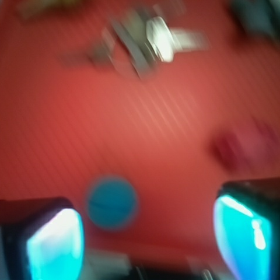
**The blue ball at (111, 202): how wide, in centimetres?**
That'd be about 4.5 cm.

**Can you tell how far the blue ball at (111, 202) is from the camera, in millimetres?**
It's about 173 mm away.

